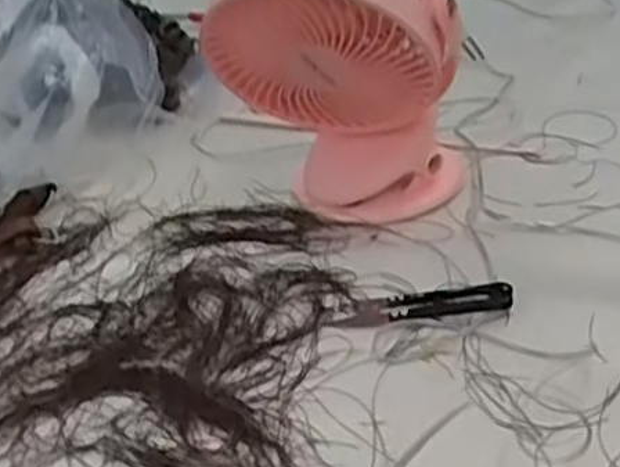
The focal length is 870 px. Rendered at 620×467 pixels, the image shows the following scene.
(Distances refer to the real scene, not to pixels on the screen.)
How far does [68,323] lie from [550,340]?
0.26 meters

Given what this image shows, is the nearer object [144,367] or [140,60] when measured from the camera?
[144,367]

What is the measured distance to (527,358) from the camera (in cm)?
44.0

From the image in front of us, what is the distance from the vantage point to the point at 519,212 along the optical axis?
1.749 ft

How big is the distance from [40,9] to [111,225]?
152 millimetres

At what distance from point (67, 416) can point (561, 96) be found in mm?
412

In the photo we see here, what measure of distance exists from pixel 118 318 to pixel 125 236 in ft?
0.25

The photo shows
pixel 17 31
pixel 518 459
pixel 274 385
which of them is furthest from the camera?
pixel 17 31

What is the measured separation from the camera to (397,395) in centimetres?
42.7

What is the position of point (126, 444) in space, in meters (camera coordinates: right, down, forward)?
(-0.085, 0.098, 0.409)

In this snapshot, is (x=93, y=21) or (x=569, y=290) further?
(x=93, y=21)

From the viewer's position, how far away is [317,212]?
544 millimetres

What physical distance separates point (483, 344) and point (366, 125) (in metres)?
0.15

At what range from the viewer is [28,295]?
0.50 metres

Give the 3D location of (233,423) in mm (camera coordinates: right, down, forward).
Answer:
(-36, 89, 412)

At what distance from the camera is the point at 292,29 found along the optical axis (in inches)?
17.94

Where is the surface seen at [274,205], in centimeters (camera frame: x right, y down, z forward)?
(-2.2, -1.8, 55.0)

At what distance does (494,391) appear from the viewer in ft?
1.39

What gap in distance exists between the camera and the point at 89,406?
1.422 feet

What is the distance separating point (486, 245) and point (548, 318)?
60 mm

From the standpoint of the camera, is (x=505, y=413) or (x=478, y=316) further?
(x=478, y=316)

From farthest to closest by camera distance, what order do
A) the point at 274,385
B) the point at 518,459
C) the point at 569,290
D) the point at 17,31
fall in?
1. the point at 17,31
2. the point at 569,290
3. the point at 274,385
4. the point at 518,459

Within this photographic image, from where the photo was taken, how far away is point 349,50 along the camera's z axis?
1.514 ft
